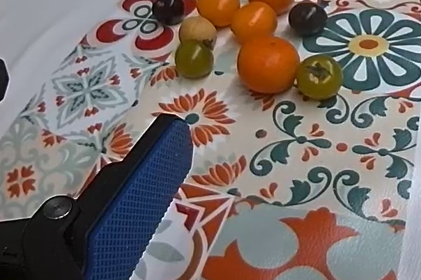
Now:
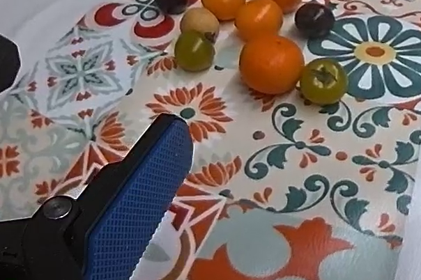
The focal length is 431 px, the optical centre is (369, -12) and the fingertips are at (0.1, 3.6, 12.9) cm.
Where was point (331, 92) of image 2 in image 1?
[327, 86]
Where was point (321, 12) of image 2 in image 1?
[314, 11]
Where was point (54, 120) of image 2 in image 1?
[64, 137]
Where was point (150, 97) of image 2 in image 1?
[155, 107]
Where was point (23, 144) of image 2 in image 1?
[37, 163]
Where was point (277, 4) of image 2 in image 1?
[270, 6]
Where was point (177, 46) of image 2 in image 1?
[177, 55]
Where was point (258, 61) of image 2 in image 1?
[254, 63]
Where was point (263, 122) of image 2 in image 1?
[264, 121]
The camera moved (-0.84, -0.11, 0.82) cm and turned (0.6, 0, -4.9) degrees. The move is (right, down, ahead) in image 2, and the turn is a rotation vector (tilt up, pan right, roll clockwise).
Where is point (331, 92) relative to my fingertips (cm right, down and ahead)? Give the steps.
In image 1: (327, 86)
Lens distortion: small
Without the rotation = (327, 86) rotated by (-0.6, 0, 4.9) degrees = (318, 87)
Disparity in x = 318 - 331 = -13 px
Pixels from centre = 318 - 369 = -51 px
Depth = (focal length · move right - pixels from centre · move ahead) / disparity = (431 · (-0.84) - (-51) · 0.82) / (-13) = (-362.04 - (-41.82)) / (-13) = -320.22 / (-13) = 24.6 cm
Right of the camera ≈ -2.2 cm
Down from the camera ≈ 6.1 cm
From the fingertips = (right, down, depth) - fingertips = (-2.2, 6.1, 24.6) - (0.1, 3.6, 12.9) = (-2.3, 2.5, 11.7) cm
Would the fingertips close on that exact spot? no
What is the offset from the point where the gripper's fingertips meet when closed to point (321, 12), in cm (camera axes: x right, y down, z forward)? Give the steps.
In image 1: (314, 11)
Lens distortion: small
Without the rotation = (314, 11) rotated by (-0.6, 0, 4.9) degrees = (312, 11)
Disparity in x = 312 - 321 = -9 px, too small to triangulate
Estimated depth ≈ 30.4 cm
Right of the camera = (x - centre x) · depth / focal length = (321 - 369) · 30.4 / 431 = -3.4 cm
Down from the camera = (y - centre y) · depth / focal length = (12 - (-12)) · 30.4 / 431 = 1.7 cm
From the fingertips = (right, down, depth) - fingertips = (-3.4, 1.7, 30.4) - (0.1, 3.6, 12.9) = (-3.5, -1.9, 17.5) cm
Would the fingertips close on that exact spot? no
